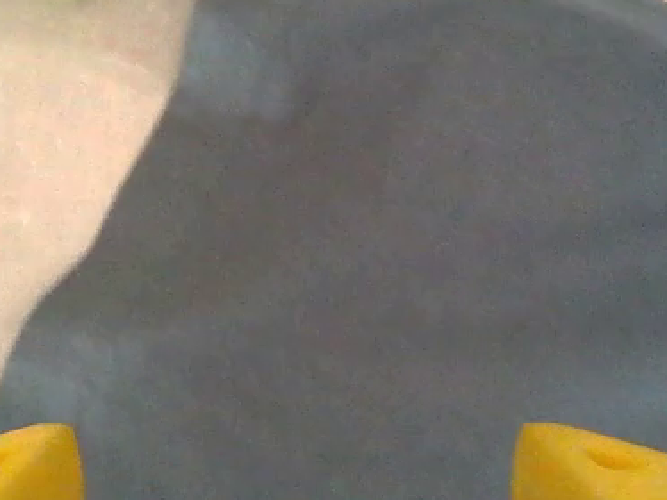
point [113, 343] depth from viewpoint (millimetres): 174
depth to point [521, 125] (millimetres): 172
point [362, 183] depth from viewpoint (millimetres): 173
3D distance between point [521, 125] and point [90, 47] (millimetres): 109
range to point [90, 47] (millimetres): 169
